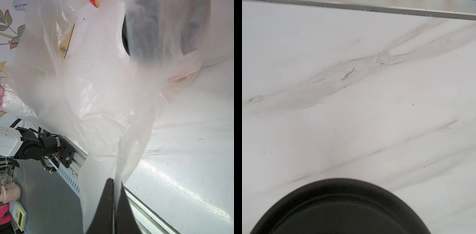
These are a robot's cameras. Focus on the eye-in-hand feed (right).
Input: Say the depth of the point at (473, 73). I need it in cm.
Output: Approx. 31.3 centimeters.
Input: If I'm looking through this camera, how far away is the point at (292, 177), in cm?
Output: Approx. 26.9 centimeters.
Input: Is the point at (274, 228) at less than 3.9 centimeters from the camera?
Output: No.
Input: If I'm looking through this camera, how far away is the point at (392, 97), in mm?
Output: Approx. 300 millimeters.
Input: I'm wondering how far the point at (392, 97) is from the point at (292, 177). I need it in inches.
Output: Approx. 5.6 inches.
